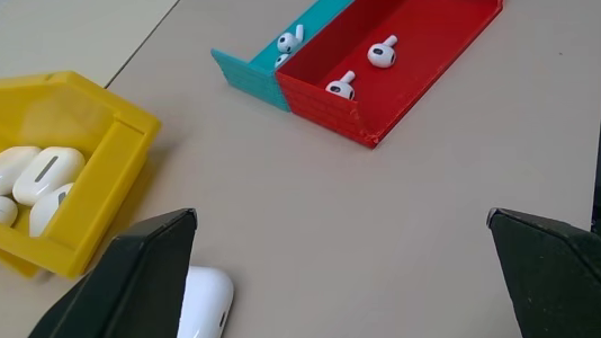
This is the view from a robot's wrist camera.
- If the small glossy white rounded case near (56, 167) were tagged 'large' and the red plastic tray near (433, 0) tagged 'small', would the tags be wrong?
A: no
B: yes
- B
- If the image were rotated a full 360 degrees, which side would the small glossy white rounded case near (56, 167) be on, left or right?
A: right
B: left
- B
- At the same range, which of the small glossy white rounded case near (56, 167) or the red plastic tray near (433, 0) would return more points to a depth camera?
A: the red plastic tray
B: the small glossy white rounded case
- A
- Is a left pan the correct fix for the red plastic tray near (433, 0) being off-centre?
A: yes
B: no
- B
